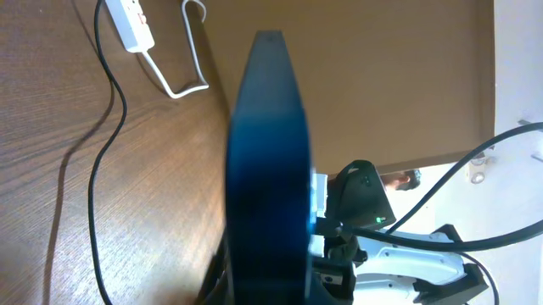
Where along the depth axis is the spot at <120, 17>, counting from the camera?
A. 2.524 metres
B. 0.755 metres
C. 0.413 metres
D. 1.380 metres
C.
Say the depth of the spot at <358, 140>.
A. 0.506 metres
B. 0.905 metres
B.
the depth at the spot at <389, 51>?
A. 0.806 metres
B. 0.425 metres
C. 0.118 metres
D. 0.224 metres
A.
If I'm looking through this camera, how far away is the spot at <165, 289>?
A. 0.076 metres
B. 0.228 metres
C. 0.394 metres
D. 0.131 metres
C.
